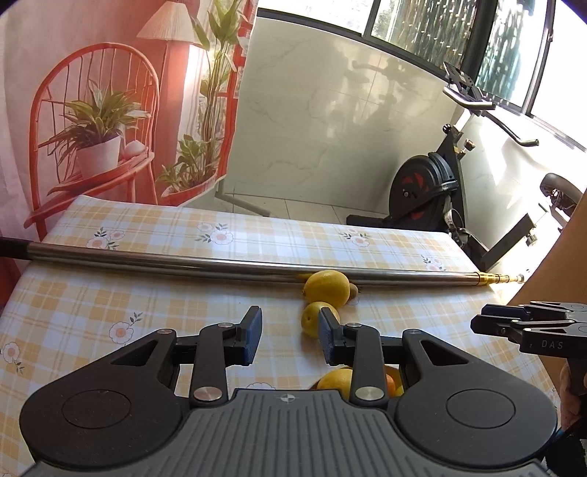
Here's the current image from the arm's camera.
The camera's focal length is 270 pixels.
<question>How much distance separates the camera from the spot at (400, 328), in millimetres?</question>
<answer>373 millimetres</answer>
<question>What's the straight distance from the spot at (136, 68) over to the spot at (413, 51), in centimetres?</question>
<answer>154.5 centimetres</answer>
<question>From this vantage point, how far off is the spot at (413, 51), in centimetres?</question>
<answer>122.0 centimetres</answer>
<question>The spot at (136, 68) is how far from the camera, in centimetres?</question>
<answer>50.1 centimetres</answer>
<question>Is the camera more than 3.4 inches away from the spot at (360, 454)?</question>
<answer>No</answer>
